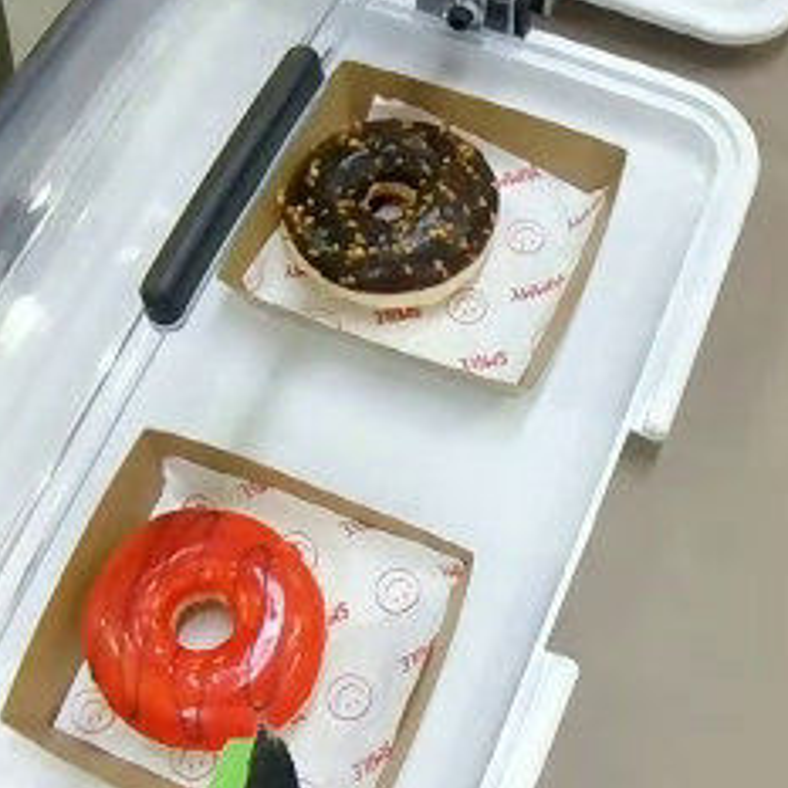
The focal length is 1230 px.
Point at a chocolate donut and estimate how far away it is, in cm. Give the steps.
Pixel: (387, 207)
Edge pixels: (282, 213), (495, 213)
Size in the image = 495 - 282 = 213 px
Actual size ~ 9.2 cm
Depth = focal length * actual size / size in the image = 1230 * 9.2 / 213 = 53.1 cm
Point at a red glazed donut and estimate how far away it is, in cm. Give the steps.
Pixel: (194, 559)
Edge pixels: (86, 630), (326, 630)
Size in the image = 326 - 86 = 240 px
Actual size ~ 8.9 cm
Depth = focal length * actual size / size in the image = 1230 * 8.9 / 240 = 45.6 cm
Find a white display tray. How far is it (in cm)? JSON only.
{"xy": [502, 475], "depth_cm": 50.7}
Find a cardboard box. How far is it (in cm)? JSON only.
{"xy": [126, 508], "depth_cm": 46.1}
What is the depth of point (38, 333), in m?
0.498
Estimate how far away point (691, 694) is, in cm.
49.0
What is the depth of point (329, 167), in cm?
52.5
